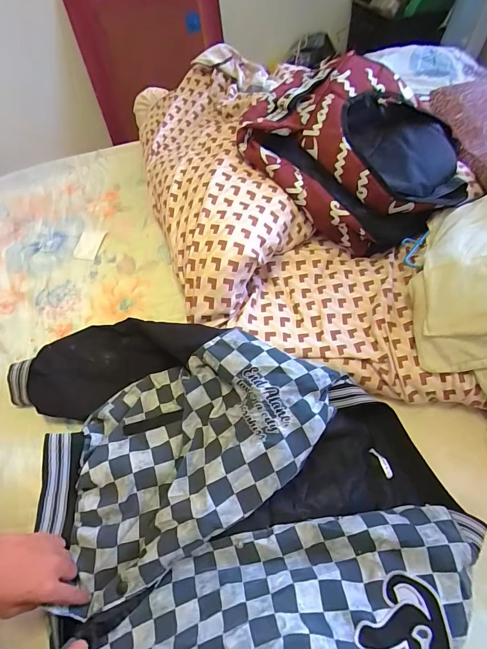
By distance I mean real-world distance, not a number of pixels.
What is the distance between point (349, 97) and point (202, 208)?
35.2 cm

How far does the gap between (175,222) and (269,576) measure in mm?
616

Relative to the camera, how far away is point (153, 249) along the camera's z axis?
85.5 cm

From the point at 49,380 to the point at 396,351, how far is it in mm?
611

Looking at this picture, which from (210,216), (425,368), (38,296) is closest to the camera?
(425,368)

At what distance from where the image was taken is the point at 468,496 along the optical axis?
1.755 ft

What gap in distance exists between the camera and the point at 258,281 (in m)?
0.69

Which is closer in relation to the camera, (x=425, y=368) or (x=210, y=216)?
(x=425, y=368)

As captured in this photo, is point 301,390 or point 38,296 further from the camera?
point 38,296

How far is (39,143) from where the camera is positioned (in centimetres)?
143.0

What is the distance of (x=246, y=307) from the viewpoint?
25.50 inches

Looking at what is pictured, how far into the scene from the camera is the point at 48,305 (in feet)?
2.56

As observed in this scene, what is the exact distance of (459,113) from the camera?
3.019 ft

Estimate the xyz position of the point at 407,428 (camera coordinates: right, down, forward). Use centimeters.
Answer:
(27.3, 17.2, 59.3)

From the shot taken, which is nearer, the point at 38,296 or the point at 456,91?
the point at 38,296

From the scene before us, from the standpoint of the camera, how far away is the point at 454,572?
17.59 inches

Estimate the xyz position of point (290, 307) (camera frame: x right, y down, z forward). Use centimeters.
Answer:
(8.9, -3.3, 67.1)

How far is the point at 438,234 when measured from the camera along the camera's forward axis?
0.65m

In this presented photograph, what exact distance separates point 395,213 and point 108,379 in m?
0.61

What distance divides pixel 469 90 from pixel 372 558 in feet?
3.64

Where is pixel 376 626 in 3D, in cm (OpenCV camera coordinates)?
(15.3, 34.8, 41.1)

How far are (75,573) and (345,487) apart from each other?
0.40m

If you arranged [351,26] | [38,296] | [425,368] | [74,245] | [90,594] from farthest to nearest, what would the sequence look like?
[351,26] > [74,245] > [38,296] > [425,368] > [90,594]
